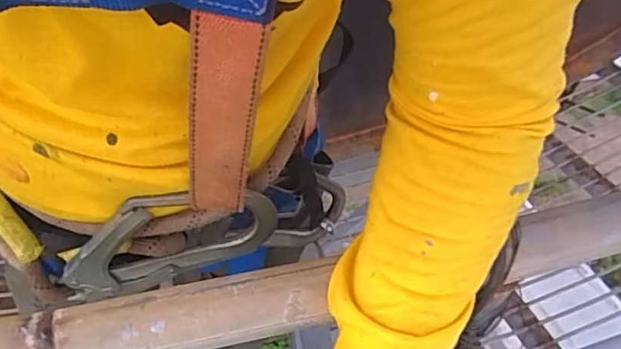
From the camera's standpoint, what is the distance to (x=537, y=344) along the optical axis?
128.5 centimetres

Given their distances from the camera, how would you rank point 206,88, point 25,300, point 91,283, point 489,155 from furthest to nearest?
point 25,300 → point 91,283 → point 489,155 → point 206,88

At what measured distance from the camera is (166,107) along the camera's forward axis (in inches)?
12.19

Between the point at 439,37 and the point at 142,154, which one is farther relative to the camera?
the point at 142,154

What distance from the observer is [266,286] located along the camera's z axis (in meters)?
0.371

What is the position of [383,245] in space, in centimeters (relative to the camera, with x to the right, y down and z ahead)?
(4.6, 4.6, 34.4)

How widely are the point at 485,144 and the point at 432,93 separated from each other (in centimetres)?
4.4

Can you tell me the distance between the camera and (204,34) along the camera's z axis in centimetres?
25.9

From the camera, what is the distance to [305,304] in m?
0.371

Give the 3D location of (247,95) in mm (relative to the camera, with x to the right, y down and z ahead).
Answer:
(-36, -44, 293)

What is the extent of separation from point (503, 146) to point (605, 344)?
0.661m

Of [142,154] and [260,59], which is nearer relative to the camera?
[260,59]

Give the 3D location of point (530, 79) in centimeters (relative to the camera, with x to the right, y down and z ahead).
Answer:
(12.0, -5.2, 30.1)

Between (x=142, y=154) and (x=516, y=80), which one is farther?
(x=142, y=154)

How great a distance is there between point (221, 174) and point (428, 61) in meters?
0.148

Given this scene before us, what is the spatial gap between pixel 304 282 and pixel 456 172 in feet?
0.425

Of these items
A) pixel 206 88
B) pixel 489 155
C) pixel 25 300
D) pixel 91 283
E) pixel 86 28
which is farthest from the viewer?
pixel 25 300

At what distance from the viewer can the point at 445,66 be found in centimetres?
29.6

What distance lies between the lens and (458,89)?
307 millimetres

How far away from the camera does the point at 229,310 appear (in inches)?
14.18

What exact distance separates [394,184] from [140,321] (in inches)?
7.55

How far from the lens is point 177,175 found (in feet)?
1.193

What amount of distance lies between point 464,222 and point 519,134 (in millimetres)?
61
